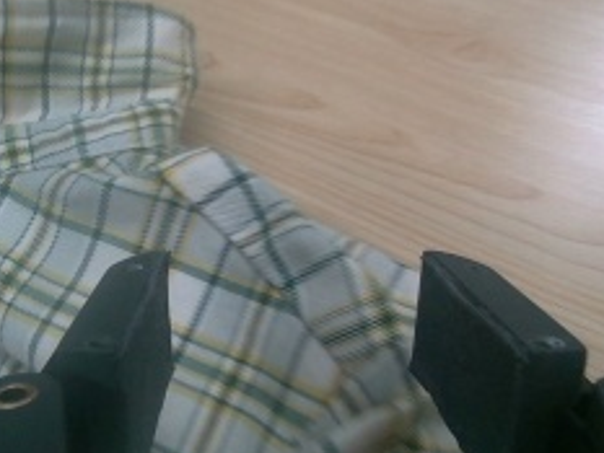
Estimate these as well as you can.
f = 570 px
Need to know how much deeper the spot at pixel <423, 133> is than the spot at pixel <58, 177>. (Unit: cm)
5.2
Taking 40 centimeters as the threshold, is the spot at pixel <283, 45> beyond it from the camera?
Nope
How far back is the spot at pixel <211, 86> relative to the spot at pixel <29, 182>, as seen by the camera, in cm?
6.4
